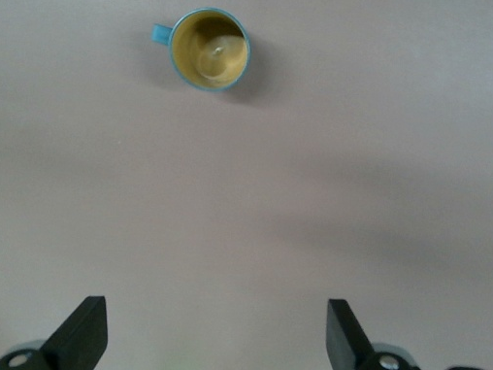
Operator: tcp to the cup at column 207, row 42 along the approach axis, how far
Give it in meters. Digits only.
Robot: 0.322
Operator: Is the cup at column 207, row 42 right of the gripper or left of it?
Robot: left
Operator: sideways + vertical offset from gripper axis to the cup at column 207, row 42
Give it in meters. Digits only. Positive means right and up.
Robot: -0.033, 0.182
